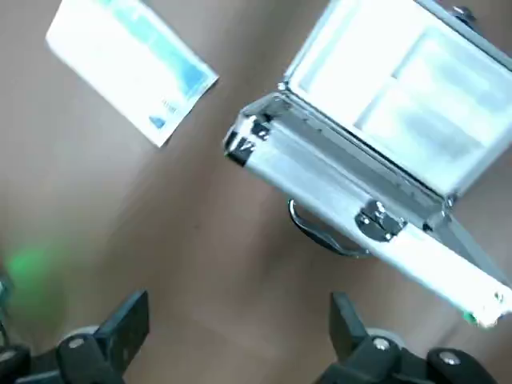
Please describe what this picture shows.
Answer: The picture shows a view from above of an open metallic case and a flat white and blue packet on a brown surface, with black gripper fingers at the lower edge and a faint green glow at the left.
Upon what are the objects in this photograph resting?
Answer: The objects are resting on a smooth brown surface.
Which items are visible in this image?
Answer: An open silver case with a handle, a white and light blue packet, and two black gripper fingers are visible.
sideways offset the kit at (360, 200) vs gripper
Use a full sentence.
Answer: Seen from the wrist camera, the kit at (360, 200) is offset from the fingertips by 80 millimeters to the right.
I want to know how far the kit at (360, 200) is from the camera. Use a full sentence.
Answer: Seen from the camera, the kit at (360, 200) lies at a depth of 219 millimeters.
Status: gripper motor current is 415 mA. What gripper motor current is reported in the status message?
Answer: 415 mA
